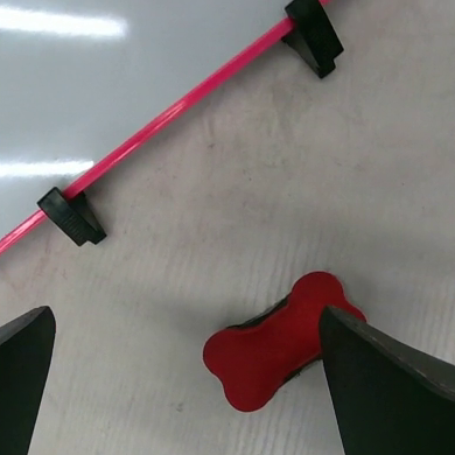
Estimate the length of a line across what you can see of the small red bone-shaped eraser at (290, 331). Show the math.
Real size ≈ 6.9 cm
Opposite edges: (221, 382), (344, 293)
Apparent size = √((344 - 221)² + (382 - 293)²) = 152 px
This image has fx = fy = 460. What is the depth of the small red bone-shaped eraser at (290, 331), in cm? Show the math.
Depth = focal length · real size / apparent size = 460 · 6.9 / 152 = 20.9 cm
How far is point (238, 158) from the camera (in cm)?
23.7
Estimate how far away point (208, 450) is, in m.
0.233
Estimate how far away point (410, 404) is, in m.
0.091
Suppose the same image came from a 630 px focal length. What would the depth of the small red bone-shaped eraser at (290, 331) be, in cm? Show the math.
Depth = focal length · real size / apparent size = 630 · 6.9 / 152 = 28.6 cm
